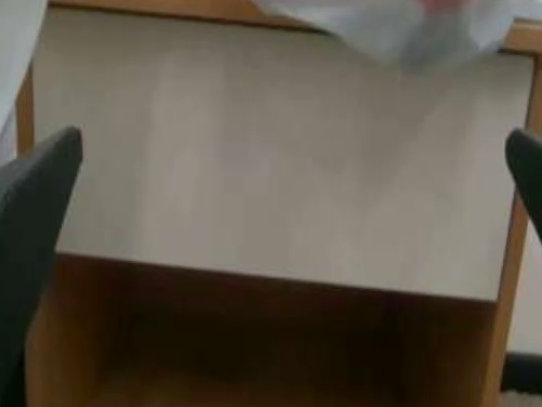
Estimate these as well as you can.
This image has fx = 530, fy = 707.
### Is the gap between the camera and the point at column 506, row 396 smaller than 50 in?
Yes

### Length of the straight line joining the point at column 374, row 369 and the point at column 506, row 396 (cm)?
24.9 cm

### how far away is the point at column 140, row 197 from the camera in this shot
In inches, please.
16.1 in

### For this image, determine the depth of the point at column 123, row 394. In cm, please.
64.8 cm

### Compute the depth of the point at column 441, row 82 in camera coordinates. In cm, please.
38.1 cm

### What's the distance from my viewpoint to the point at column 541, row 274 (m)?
0.798 m

